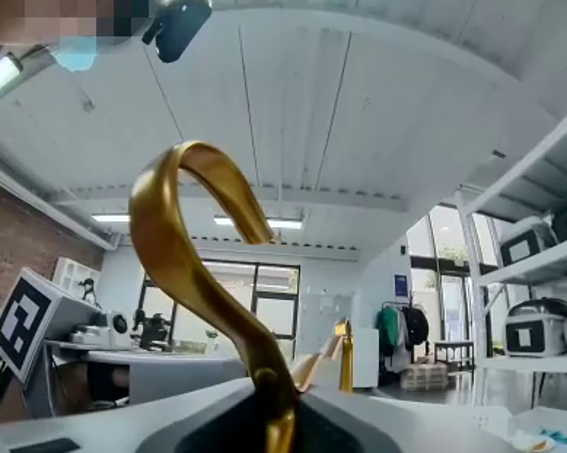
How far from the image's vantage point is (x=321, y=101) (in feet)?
5.59

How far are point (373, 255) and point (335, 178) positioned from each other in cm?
194.2

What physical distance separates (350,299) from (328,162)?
2.40m

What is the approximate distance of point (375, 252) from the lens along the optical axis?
12.184ft

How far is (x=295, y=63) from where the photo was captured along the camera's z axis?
1442mm

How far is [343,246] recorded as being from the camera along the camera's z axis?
4181 millimetres

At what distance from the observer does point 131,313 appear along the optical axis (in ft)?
11.92

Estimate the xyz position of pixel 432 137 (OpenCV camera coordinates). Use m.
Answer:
(1.386, -0.880, 1.846)

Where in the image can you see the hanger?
(163, 245)

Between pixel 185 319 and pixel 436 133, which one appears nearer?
pixel 436 133

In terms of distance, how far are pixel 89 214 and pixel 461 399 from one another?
626.1 centimetres

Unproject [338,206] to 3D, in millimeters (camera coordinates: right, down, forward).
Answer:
(670, -256, 2659)

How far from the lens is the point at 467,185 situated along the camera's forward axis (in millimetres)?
4541

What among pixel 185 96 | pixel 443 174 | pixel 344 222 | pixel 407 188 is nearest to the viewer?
pixel 185 96

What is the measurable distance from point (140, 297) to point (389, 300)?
5.02m

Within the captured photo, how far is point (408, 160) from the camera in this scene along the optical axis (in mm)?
2149

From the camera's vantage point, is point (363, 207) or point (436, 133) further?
point (363, 207)

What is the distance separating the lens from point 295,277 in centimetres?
421.8
